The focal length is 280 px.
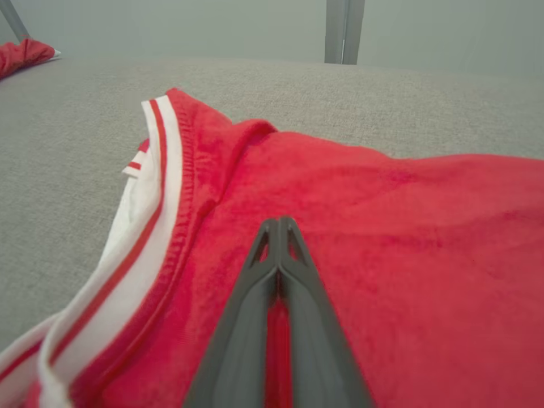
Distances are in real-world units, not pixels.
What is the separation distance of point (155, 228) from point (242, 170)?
0.165 ft

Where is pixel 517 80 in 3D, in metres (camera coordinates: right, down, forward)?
(0.235, -0.118, 0.261)

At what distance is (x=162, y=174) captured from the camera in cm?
12.0

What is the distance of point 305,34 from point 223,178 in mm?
584

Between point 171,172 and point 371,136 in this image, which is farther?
point 371,136

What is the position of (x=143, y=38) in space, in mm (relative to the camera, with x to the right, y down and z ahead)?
(-346, -444, 730)

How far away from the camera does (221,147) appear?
0.456 ft

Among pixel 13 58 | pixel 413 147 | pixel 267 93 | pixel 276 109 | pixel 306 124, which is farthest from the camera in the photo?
pixel 13 58

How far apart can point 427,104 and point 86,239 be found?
10.25 inches

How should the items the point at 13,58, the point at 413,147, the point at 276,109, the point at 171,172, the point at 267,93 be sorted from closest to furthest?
the point at 171,172, the point at 413,147, the point at 276,109, the point at 267,93, the point at 13,58

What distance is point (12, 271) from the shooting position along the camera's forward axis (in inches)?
5.66

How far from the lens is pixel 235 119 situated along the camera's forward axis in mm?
220

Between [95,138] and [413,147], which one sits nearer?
[413,147]

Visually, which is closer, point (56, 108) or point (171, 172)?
point (171, 172)

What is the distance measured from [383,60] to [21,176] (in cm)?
63.3

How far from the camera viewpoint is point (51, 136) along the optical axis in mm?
232

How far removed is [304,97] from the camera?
9.58 inches

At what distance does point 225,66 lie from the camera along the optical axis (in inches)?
12.73

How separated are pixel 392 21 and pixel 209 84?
1.469 feet

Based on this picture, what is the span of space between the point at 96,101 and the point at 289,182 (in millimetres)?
249

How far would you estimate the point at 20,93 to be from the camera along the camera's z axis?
320 millimetres

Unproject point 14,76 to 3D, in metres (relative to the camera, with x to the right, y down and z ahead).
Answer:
(-0.383, -0.190, 0.392)

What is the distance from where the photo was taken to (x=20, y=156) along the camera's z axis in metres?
0.216
